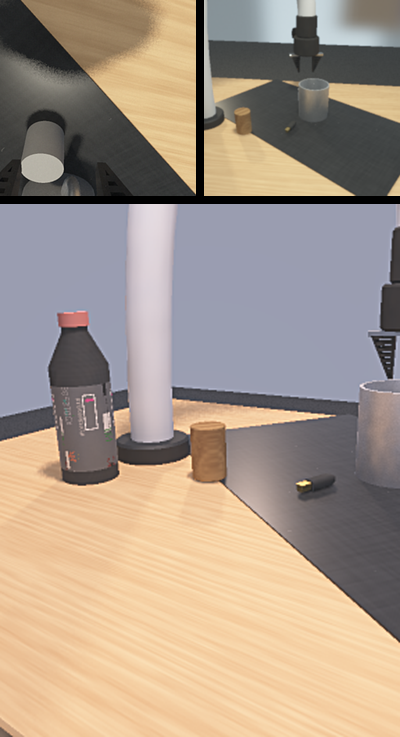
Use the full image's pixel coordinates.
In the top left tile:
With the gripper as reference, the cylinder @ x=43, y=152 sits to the left.
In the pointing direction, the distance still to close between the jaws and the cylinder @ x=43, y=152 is 3.7 cm.
